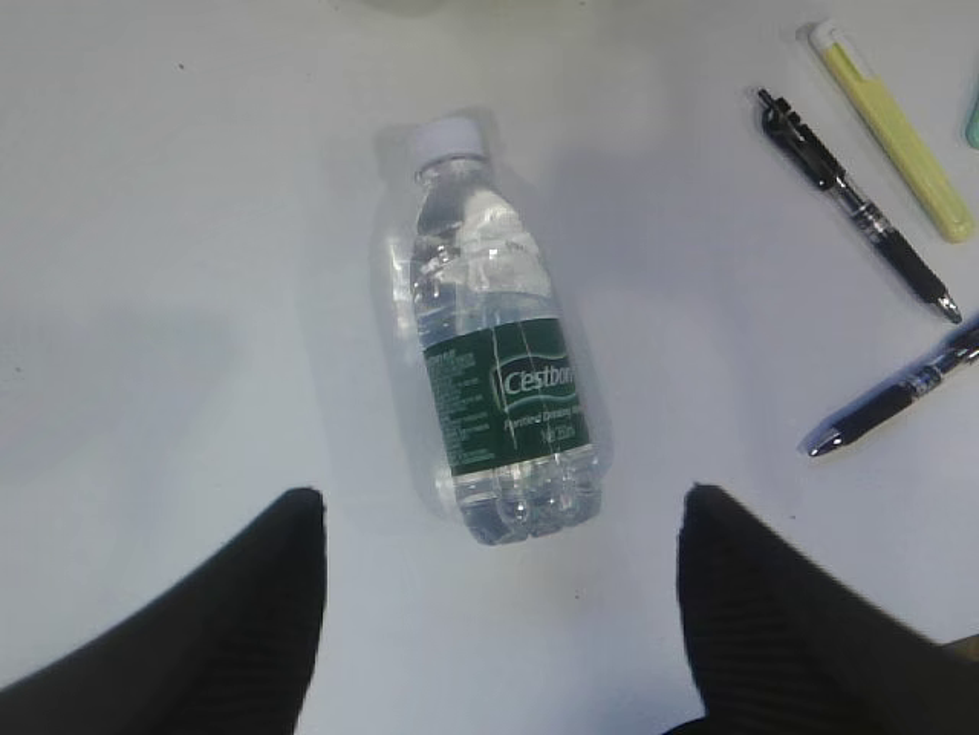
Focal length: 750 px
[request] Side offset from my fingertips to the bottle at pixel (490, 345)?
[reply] left: 0.3 centimeters
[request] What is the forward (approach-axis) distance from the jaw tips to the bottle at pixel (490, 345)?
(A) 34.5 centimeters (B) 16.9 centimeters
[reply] B
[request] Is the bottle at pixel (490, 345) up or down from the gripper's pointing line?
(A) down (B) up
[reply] A
